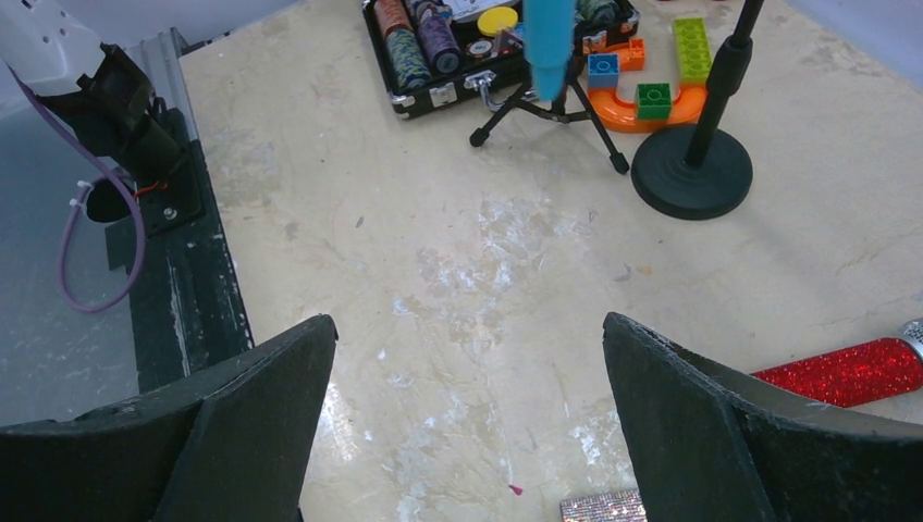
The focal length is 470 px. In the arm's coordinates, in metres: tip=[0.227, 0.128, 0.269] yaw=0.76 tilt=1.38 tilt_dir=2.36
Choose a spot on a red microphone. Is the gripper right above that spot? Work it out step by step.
Red microphone: pixel (870, 372)
Where the gripper would land: (518, 478)
Offset right in the image ≈ 0.250 m
Offset up in the image ≈ 0.054 m
Image right, in the arm's axes = (cos(yaw), sin(yaw)) = (cos(0.76), sin(0.76)) = (0.725, 0.689)
Image up, in the arm's axes = (-sin(yaw), cos(yaw)) = (-0.689, 0.725)
Move = offset right · image right + offset up · image up = 0.250 · (0.725, 0.689) + 0.054 · (-0.689, 0.725) = (0.144, 0.211) m
Target = tip + move = (0.227, 0.128) + (0.144, 0.211) = (0.371, 0.339) m
Length of the move = √(0.144² + 0.211²) = 0.255 m
Lined up (within 0.02 m)? 0.255 ≥ 0.02, so no
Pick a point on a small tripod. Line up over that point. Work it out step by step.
Small tripod: pixel (555, 113)
Where the gripper would land: (518, 478)
Offset right in the image ≈ 0.062 m
Offset up in the image ≈ 0.348 m
Image right, in the arm's axes = (cos(yaw), sin(yaw)) = (cos(0.76), sin(0.76)) = (0.725, 0.689)
Image up, in the arm's axes = (-sin(yaw), cos(yaw)) = (-0.689, 0.725)
Move = offset right · image right + offset up · image up = 0.062 · (0.725, 0.689) + 0.348 · (-0.689, 0.725) = (-0.195, 0.295) m
Target = tip + move = (0.227, 0.128) + (-0.195, 0.295) = (0.032, 0.423) m
Length of the move = √((-0.195)² + 0.295²) = 0.354 m
Lined up before the move (within 0.02 m)? 0.354 ≥ 0.02, so no
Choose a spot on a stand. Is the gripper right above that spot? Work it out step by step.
Stand: pixel (693, 168)
Where the gripper would land: (518, 478)
Offset right in the image ≈ 0.184 m
Offset up in the image ≈ 0.263 m
Image right, in the arm's axes = (cos(yaw), sin(yaw)) = (cos(0.76), sin(0.76)) = (0.725, 0.689)
Image up, in the arm's axes = (-sin(yaw), cos(yaw)) = (-0.689, 0.725)
Move = offset right · image right + offset up · image up = 0.184 · (0.725, 0.689) + 0.263 · (-0.689, 0.725) = (-0.048, 0.317) m
Target = tip + move = (0.227, 0.128) + (-0.048, 0.317) = (0.179, 0.445) m
Length of the move = √((-0.048)² + 0.317²) = 0.321 m
Lined up (within 0.02 m)? 0.321 ≥ 0.02, so no
